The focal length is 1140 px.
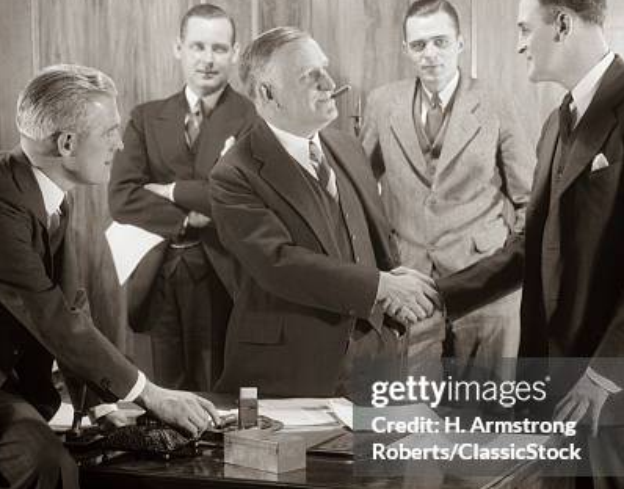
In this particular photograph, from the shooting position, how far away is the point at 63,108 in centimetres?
310

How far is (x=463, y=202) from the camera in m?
4.03

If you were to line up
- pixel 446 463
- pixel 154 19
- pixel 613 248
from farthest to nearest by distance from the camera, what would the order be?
pixel 154 19, pixel 613 248, pixel 446 463

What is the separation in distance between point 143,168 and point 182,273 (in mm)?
438

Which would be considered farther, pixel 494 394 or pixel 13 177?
pixel 494 394

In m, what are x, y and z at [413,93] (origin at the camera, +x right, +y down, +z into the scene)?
(0.36, -0.54, 4.09)

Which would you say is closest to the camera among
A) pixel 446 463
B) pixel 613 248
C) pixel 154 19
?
pixel 446 463

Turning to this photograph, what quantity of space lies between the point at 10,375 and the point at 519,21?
2094 mm

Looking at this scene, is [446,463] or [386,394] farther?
[386,394]

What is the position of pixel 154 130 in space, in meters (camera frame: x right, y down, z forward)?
(-0.61, -0.44, 4.41)

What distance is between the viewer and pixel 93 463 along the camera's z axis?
2.84 meters

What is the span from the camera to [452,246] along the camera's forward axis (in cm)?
407

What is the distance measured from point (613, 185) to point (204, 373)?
1672mm

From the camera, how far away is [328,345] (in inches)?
161

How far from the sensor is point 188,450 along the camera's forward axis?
2.93 meters

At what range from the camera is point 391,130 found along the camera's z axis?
13.6 ft

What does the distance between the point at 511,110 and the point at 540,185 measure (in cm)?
28

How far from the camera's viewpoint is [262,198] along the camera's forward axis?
4190mm

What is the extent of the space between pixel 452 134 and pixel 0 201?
172cm

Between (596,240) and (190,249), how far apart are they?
1.51m

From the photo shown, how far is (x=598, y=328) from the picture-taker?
3.76 meters

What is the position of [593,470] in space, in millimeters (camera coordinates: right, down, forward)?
(893, 720, 3625)
